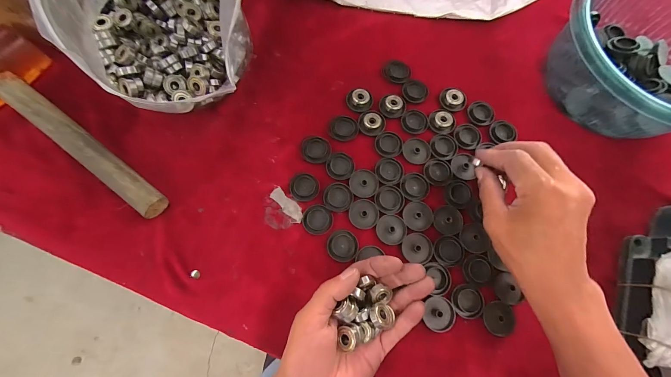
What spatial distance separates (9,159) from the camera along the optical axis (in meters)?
0.324

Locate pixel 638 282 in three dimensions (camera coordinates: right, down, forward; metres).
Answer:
(0.311, 0.097, 0.290)

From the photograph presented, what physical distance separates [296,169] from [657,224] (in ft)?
1.360

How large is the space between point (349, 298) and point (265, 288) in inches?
3.80

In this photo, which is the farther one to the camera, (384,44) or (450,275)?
(384,44)

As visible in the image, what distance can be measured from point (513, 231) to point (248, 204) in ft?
0.850

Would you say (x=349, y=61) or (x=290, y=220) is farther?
(x=349, y=61)

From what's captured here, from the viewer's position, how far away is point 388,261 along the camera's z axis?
10.09 inches

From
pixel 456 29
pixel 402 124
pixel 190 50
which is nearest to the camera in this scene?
pixel 190 50

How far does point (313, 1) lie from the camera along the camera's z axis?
1.264ft

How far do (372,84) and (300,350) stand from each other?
0.309 meters

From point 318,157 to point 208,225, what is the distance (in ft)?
0.472

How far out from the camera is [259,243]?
31.1cm

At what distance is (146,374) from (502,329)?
1.290m

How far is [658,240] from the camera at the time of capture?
1.004 ft

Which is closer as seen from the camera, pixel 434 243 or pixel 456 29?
pixel 434 243

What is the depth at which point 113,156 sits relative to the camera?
30.2 centimetres

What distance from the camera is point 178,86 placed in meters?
0.292

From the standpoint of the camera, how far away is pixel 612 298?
30.2 centimetres

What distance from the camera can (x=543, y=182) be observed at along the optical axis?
216 millimetres

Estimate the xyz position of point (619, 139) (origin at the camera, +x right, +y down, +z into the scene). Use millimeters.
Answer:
(349, -61, 348)

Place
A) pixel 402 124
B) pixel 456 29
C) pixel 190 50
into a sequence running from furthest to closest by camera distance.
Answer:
pixel 456 29, pixel 402 124, pixel 190 50

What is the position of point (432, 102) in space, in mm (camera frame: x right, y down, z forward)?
(124, -110, 360)
